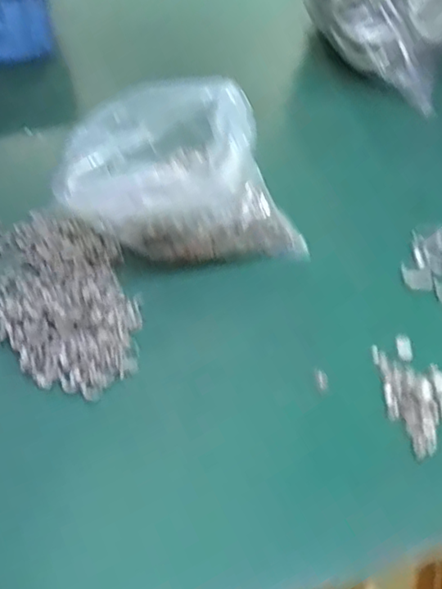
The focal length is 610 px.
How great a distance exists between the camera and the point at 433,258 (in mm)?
489

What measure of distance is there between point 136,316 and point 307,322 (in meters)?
0.126

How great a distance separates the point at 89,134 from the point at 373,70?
328 mm

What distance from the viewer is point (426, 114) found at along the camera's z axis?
0.619 meters

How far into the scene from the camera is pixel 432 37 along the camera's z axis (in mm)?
608

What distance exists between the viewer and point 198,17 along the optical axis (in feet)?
3.998

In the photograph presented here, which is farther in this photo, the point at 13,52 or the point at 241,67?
the point at 241,67

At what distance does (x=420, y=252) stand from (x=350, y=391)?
0.141 m

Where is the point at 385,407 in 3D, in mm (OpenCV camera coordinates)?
(107, 74, 411)

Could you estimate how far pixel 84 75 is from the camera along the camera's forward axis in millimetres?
1143

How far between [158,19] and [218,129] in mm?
837

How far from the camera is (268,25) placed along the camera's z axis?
1.416 m

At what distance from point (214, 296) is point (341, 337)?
9.9 cm

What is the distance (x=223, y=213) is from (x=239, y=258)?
0.139 feet

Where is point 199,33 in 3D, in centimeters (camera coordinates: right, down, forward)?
(-4.6, -55.1, 126.7)

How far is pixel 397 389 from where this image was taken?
41.6cm

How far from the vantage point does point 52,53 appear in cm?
72.1

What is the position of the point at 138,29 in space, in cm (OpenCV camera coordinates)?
(-15.6, -50.3, 113.5)

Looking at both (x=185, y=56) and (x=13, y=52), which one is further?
(x=185, y=56)

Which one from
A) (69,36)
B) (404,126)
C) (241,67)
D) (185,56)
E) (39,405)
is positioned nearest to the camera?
(39,405)

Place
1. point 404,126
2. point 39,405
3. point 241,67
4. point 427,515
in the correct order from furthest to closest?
point 241,67 → point 404,126 → point 39,405 → point 427,515

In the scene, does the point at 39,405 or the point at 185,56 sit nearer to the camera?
the point at 39,405

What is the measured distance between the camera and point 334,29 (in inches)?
24.50
